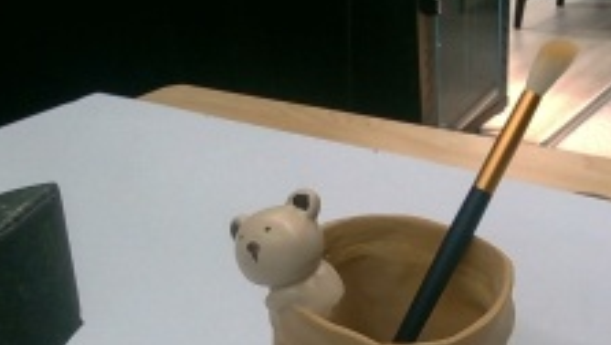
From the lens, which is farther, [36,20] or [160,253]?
[36,20]

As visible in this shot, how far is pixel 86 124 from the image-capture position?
0.617 metres

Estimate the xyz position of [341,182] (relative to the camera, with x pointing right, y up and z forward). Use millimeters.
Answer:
(26, -7, 421)

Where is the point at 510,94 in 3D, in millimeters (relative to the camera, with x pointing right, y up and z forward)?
(825, 310, 2376)

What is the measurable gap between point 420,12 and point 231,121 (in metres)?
1.116

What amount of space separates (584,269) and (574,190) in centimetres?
12.8

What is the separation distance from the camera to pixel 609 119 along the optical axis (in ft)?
6.770

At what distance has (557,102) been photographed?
7.477ft

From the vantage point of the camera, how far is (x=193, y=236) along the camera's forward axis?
38.0 cm

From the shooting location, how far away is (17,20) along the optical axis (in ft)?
3.983

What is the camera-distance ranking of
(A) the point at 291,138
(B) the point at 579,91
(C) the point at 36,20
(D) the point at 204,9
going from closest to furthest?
(A) the point at 291,138
(C) the point at 36,20
(D) the point at 204,9
(B) the point at 579,91

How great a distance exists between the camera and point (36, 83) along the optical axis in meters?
1.263

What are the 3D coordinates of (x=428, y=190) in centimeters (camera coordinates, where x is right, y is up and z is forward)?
(8.3, -1.2, 39.4)

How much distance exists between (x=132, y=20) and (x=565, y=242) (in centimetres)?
129.9

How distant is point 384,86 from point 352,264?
4.620ft

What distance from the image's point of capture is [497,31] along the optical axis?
2.019m

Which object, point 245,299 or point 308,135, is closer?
point 245,299

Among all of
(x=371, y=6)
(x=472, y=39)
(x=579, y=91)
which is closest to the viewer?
(x=371, y=6)

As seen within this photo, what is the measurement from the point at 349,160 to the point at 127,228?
168 mm

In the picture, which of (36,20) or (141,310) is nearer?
(141,310)

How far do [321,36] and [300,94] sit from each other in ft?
0.634

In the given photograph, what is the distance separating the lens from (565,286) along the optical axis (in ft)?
0.928

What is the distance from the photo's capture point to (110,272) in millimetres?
355
